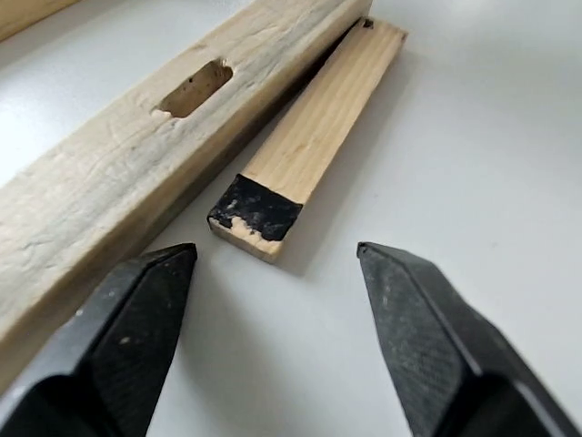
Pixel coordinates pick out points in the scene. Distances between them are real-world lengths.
Calculate the distance from the spot at pixel (320, 326) to the spot at pixel (355, 283).
-> 2.0 centimeters.
From where this photo was taken, how far away is the spot at pixel (346, 67)?
a. 22.9 centimeters
b. 7.2 centimeters
c. 12.8 centimeters
d. 40.8 centimeters
-> c
Is the spot at pixel (212, 136) less than 6.3 centimeters from the camera?
a. No
b. Yes
-> a
In the actual world, the spot at pixel (332, 307) is how far from the spot at pixel (350, 280)?
-> 1.2 centimeters.
Guess how far the spot at pixel (332, 307) is from the lens.
a. 2.2 centimeters
b. 4.6 centimeters
c. 9.6 centimeters
-> c
